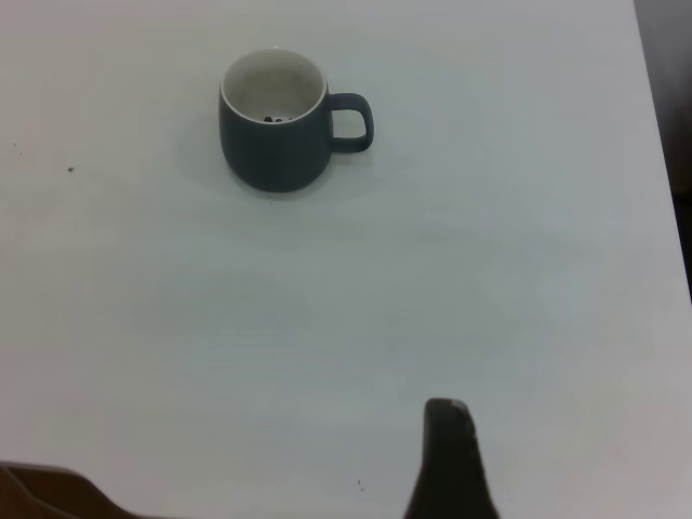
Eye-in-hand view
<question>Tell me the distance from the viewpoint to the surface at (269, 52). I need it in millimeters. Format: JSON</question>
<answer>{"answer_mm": 531}</answer>
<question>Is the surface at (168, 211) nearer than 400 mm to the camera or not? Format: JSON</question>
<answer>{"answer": false}</answer>
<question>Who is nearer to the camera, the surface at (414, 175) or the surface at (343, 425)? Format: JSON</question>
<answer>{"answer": "surface at (343, 425)"}</answer>
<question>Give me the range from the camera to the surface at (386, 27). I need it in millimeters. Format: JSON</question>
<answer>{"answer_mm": 648}</answer>
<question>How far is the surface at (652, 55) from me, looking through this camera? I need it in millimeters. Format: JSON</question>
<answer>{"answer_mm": 812}</answer>
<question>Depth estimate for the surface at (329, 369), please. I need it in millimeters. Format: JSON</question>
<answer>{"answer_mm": 481}</answer>
